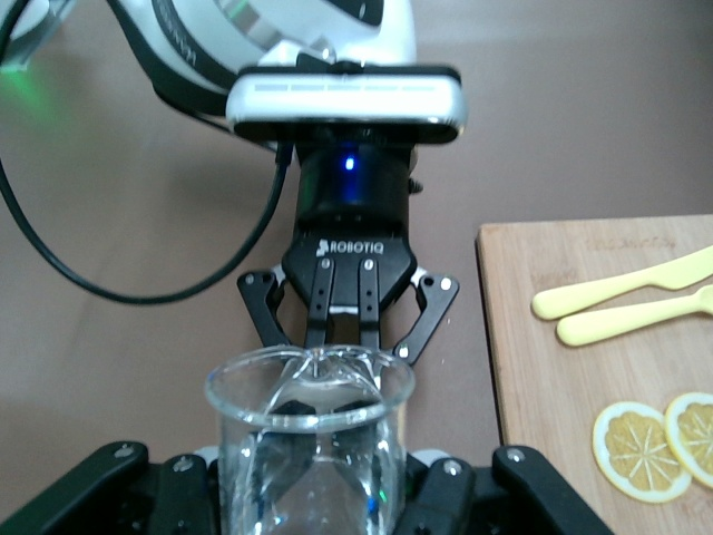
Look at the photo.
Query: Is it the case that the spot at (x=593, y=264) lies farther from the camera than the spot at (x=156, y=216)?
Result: no
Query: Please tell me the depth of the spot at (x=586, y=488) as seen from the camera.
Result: approximately 26.6 centimetres
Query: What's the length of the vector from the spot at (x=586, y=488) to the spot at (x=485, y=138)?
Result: approximately 32.6 centimetres
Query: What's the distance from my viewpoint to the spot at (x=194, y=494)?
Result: approximately 9.6 centimetres
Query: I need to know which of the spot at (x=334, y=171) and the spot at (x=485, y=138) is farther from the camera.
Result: the spot at (x=485, y=138)
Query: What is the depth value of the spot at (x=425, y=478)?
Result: approximately 10.4 centimetres
